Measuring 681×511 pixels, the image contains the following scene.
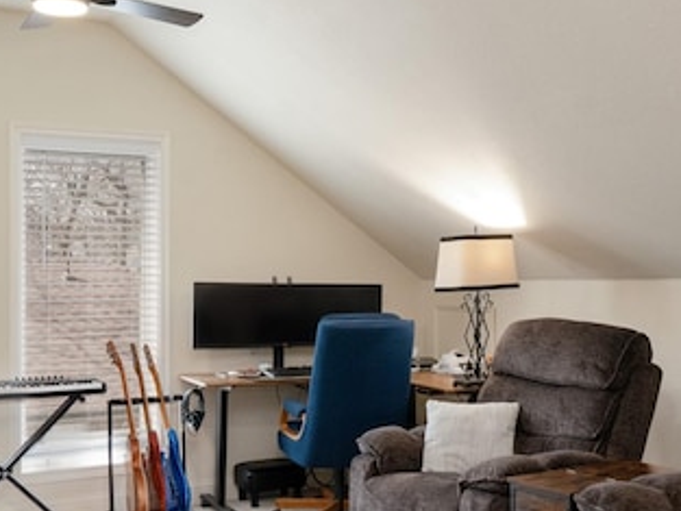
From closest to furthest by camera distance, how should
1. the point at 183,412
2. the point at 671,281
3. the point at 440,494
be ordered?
the point at 440,494 < the point at 671,281 < the point at 183,412

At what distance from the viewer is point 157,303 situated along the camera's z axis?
18.3 ft

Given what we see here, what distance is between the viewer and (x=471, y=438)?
4196mm

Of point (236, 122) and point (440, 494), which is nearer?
point (440, 494)

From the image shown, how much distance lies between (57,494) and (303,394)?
58.9 inches

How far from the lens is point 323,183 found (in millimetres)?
5866

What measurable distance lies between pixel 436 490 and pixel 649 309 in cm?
153

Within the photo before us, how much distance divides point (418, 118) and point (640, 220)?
3.59 feet

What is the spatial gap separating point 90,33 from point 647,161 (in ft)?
10.5

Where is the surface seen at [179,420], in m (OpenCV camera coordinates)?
(-0.93, 0.96, 5.52)

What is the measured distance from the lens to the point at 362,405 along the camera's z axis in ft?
15.8

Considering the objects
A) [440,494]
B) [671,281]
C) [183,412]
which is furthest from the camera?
[183,412]

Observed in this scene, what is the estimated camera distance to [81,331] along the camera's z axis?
5411 mm

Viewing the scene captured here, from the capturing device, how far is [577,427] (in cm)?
403

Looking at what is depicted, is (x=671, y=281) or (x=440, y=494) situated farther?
(x=671, y=281)

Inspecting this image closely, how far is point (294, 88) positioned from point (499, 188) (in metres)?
1.15

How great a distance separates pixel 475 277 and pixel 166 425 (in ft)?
6.08

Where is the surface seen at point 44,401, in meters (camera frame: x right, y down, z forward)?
(-1.63, 0.81, 5.30)

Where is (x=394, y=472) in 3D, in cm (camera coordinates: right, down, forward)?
(24, 96, 419)

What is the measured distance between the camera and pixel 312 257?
602 centimetres

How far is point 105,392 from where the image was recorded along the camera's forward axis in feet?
17.1

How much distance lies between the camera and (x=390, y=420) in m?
4.90

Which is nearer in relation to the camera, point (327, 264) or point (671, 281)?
point (671, 281)
